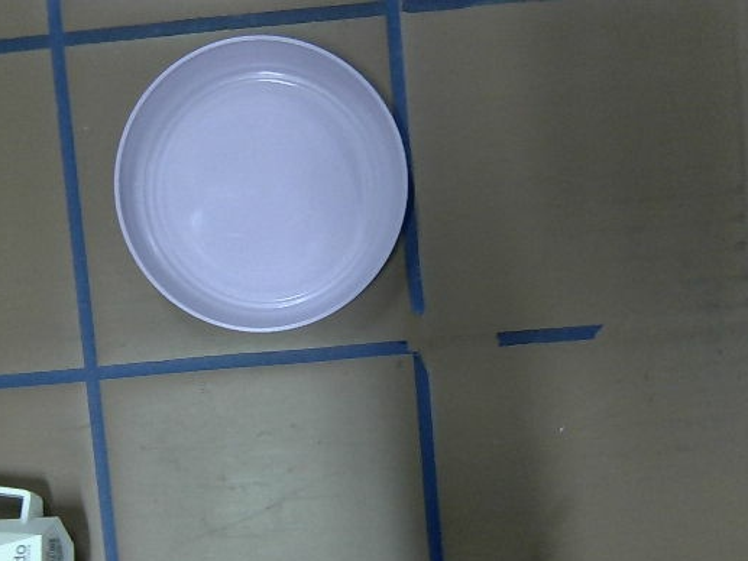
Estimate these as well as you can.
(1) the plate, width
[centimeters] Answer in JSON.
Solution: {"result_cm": 20.2}
